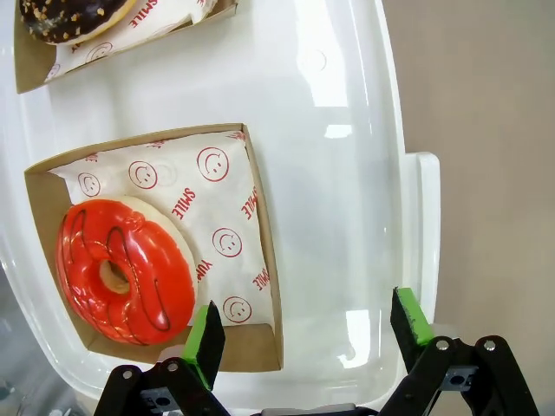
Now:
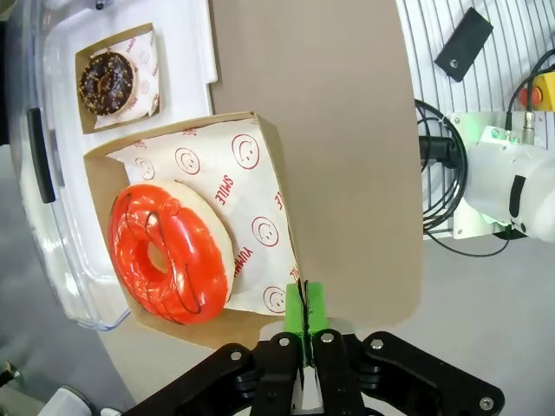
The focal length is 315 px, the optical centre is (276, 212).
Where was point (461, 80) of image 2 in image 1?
out of view
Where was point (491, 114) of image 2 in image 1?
out of view
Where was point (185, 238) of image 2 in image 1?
moved
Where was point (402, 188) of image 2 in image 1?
out of view
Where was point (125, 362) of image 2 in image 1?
out of view
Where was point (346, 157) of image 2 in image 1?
out of view
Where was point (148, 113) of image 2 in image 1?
[192, 18]
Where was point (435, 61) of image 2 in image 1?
out of view
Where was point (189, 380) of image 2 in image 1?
on the gripper
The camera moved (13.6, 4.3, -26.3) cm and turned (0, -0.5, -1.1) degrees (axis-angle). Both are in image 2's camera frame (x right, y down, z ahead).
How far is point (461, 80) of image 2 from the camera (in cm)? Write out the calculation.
Match in image 1: out of view, so can't triangulate
Depth ~ 45.4 cm
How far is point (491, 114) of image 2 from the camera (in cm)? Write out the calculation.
Match in image 1: out of view, so can't triangulate
Depth ~ 46.3 cm
